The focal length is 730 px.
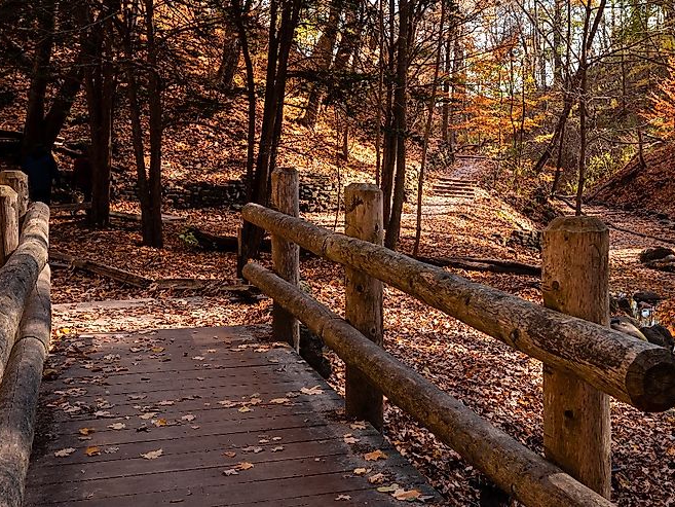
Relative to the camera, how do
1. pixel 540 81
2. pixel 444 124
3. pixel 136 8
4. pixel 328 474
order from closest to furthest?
pixel 328 474
pixel 136 8
pixel 444 124
pixel 540 81

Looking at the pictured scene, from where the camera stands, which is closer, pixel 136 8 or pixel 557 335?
pixel 557 335

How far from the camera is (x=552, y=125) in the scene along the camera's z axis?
4150 centimetres

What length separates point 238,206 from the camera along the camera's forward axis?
2059 cm

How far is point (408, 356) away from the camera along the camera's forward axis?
374 inches

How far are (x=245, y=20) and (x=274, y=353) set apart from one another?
27.0 feet

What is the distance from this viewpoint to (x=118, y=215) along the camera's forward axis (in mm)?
16110

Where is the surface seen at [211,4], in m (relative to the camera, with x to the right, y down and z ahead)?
(-2.12, -4.17, 12.13)

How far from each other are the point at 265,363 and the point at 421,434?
79.1 inches

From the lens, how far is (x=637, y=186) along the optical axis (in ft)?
107

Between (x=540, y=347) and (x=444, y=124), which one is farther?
(x=444, y=124)

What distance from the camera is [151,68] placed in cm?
1246

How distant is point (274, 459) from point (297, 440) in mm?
306

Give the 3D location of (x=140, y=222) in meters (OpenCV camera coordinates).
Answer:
(-4.42, -0.69, 16.16)

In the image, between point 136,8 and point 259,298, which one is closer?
point 259,298

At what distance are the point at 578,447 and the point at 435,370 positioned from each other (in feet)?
20.6

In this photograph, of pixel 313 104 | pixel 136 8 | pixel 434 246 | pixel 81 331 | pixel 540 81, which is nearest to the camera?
pixel 81 331

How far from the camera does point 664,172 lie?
32.0m

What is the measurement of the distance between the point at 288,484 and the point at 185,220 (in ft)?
47.2

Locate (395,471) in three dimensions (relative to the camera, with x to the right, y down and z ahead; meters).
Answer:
(0.31, 1.19, 3.99)

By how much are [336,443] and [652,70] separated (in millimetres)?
36289

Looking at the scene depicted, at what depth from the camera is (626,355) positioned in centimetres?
237

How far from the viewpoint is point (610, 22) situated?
1480 inches
